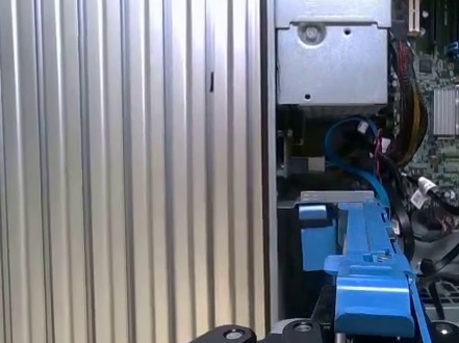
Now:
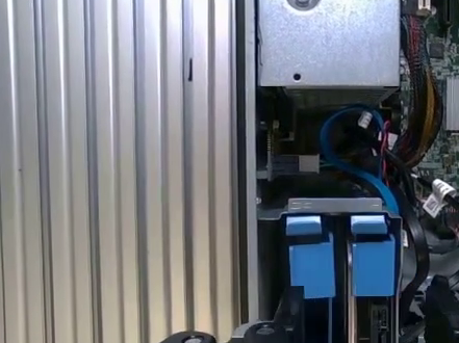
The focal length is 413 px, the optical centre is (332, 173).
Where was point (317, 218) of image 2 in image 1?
[323, 207]
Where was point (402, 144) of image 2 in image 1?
[394, 148]
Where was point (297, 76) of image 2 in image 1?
[307, 96]
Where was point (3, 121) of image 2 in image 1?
[52, 127]
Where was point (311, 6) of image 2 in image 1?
[318, 42]
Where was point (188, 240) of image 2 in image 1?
[210, 230]
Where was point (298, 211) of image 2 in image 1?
[308, 201]
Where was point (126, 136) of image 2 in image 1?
[157, 140]
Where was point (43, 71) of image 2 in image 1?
[85, 84]
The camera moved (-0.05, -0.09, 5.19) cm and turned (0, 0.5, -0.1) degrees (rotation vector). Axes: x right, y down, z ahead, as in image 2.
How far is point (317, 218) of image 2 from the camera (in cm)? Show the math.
Same point in image 1: (323, 207)
Lens distortion: small
Without the rotation = (323, 207) rotated by (0, -0.5, 0.1) degrees = (319, 207)
Parallax in y = 207 - 218 = -11 px
Pixels from centre = 207 - 173 = 34 px
Depth = (focal length * move down - pixels from centre * move ahead) / parallax = (413 * (-0.09) - 34 * 5.19) / (-11) = (-37.17 - 176.46) / (-11) = -213.63 / (-11) = 19.4 cm
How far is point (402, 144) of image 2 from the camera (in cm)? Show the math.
Same point in image 1: (394, 148)
Lens distortion: small
Without the rotation = (394, 148) rotated by (0, -0.5, 0.1) degrees = (390, 148)
Parallax in x = 390 - 402 = -12 px
Pixels from centre = 390 - 332 = 58 px
Depth = (focal length * move right - pixels from centre * move ahead) / parallax = (413 * (-0.05) - 58 * 5.19) / (-12) = (-20.65 - 301.02) / (-12) = -321.67 / (-12) = 26.8 cm
